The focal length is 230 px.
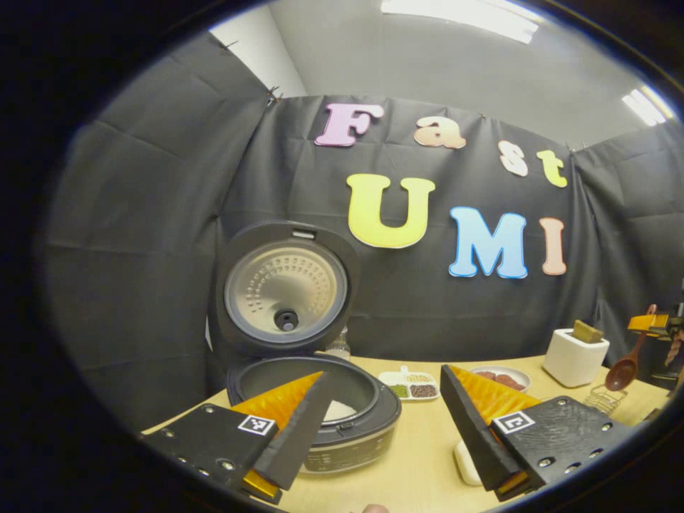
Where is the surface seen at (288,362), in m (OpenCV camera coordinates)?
(-0.108, 0.218, 0.372)

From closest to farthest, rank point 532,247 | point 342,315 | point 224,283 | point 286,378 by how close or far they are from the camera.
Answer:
point 224,283 < point 286,378 < point 342,315 < point 532,247

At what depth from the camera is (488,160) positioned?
2.805ft

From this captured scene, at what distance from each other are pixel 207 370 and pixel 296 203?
864mm

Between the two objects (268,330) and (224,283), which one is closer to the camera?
(224,283)

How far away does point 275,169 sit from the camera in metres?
0.93

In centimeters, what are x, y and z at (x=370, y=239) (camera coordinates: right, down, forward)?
(10.5, -7.2, 85.4)

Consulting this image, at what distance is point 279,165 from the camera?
940 mm

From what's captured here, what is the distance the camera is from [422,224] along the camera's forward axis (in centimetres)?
84.9

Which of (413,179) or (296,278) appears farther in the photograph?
(413,179)

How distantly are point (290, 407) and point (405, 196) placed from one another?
3.037ft

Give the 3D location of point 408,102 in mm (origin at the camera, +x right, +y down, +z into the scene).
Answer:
(330, -1037, 1000)

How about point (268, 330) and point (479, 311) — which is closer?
point (268, 330)

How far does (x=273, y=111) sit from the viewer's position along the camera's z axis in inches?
39.76

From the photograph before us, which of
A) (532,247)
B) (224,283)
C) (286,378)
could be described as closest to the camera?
(224,283)

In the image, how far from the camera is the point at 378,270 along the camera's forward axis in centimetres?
83.9

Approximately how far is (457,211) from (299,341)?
2.676 ft

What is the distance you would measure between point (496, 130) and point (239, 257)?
140.5cm

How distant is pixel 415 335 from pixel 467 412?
811mm

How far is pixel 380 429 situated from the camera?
20.0 cm

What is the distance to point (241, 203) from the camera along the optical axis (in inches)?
34.92

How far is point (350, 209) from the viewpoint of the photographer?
0.88m

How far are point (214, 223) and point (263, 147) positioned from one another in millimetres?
476
